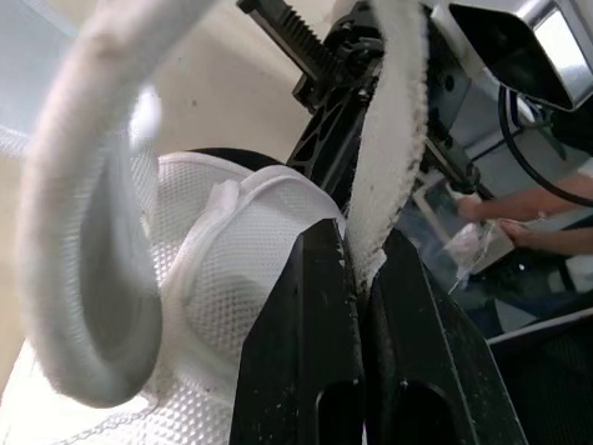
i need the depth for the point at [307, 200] approx. 14.3 centimeters
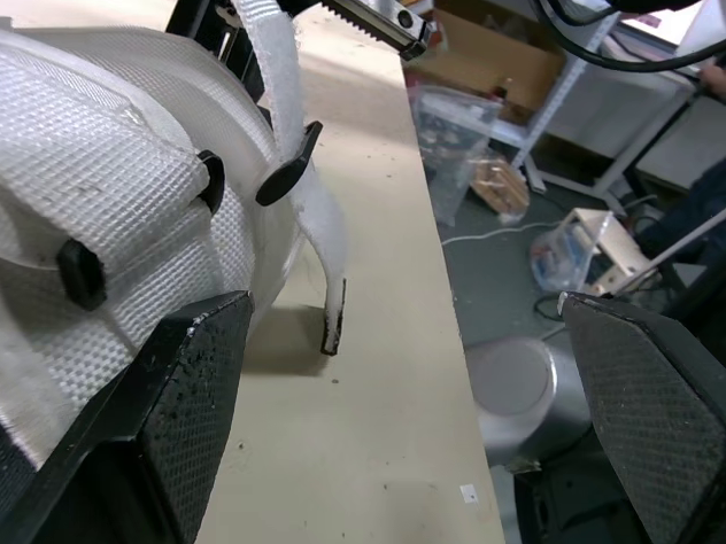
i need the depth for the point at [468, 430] approx. 14.3 centimeters
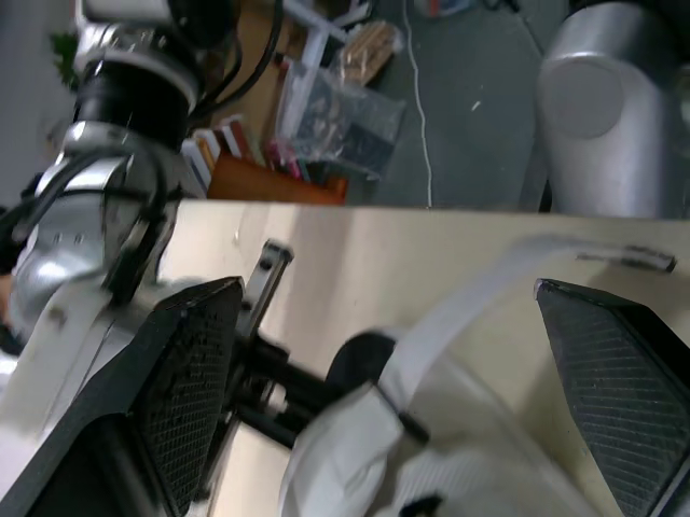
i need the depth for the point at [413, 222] approx. 22.8 centimeters
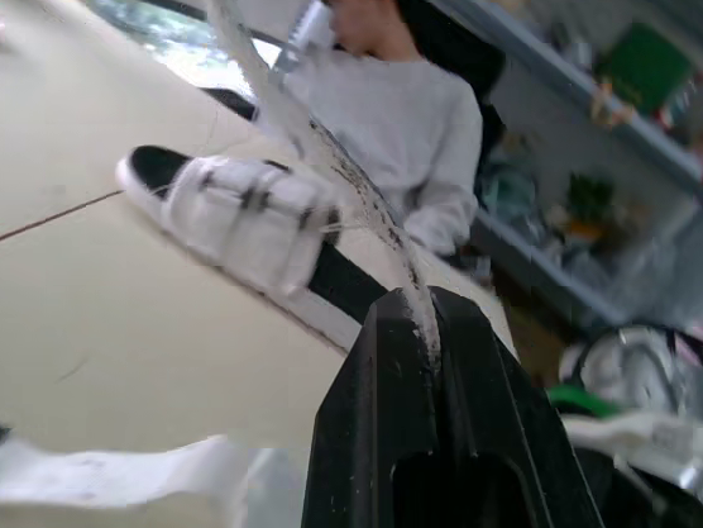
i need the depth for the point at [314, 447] approx. 6.1 centimeters
